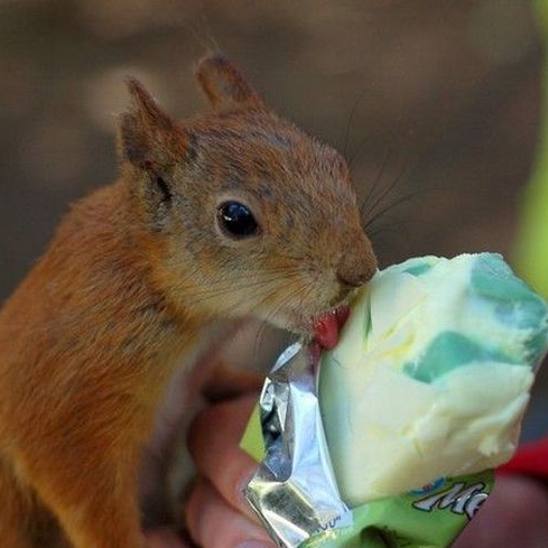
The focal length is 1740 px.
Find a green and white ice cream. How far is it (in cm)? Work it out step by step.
Pixel: (430, 374)
Endpoints: (341, 493), (509, 269)
Span in the image = √((509 - 341)² + (493 - 269)²) = 280 px
Actual span ≈ 5.3 cm
Depth = focal length × actual span / span in the image = 1740 × 5.3 / 280 = 32.9 cm
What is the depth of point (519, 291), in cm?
32.9
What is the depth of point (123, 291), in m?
0.388
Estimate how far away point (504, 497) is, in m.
0.452
